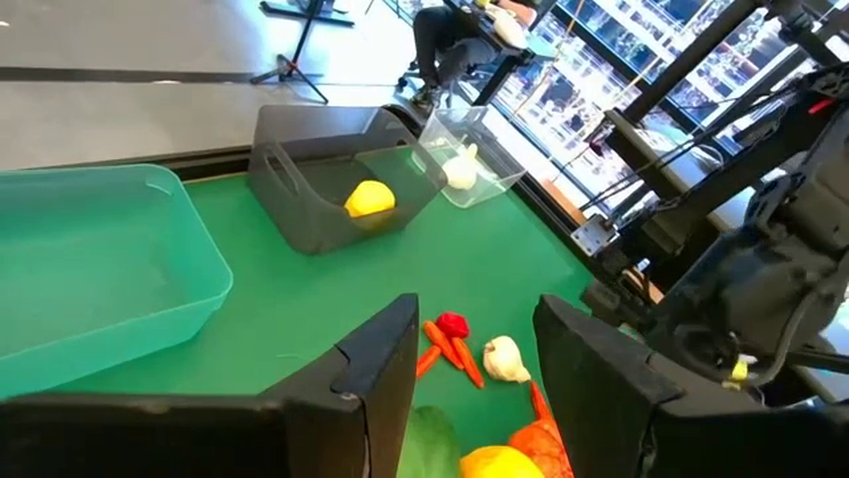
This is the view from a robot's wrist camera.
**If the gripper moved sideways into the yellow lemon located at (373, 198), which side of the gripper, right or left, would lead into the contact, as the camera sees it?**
Left

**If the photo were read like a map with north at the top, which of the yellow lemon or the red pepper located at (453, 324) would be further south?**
The red pepper

